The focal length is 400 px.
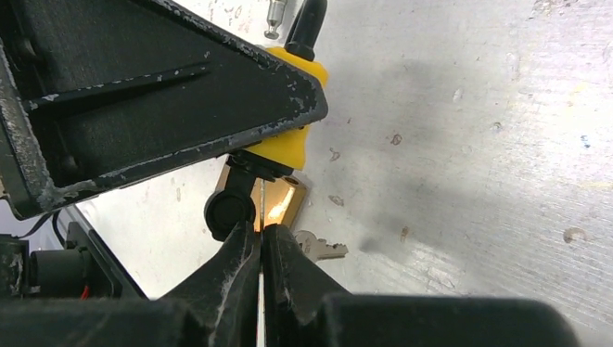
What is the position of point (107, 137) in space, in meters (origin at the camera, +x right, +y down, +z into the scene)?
(-0.052, -0.009, 0.101)

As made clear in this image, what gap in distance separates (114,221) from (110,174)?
1.285 ft

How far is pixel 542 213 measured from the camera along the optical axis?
14.7cm

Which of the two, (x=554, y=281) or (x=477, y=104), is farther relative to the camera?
(x=477, y=104)

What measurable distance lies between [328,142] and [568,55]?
0.359ft

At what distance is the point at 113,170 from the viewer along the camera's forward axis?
10.2 cm

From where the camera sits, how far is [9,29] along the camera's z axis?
89mm

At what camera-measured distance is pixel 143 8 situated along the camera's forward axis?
0.345 feet

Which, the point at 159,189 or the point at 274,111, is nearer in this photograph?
the point at 274,111

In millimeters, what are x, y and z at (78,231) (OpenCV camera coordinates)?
(-306, 78, 511)

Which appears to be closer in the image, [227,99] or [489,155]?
[227,99]

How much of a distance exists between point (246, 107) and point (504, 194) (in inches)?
4.06

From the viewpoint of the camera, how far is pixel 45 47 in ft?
0.319

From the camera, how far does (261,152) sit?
124 millimetres

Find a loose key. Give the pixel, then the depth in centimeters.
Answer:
(321, 249), 19.4 centimeters

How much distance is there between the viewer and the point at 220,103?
4.40 inches

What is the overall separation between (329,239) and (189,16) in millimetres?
139

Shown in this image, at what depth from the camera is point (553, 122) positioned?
0.482 feet
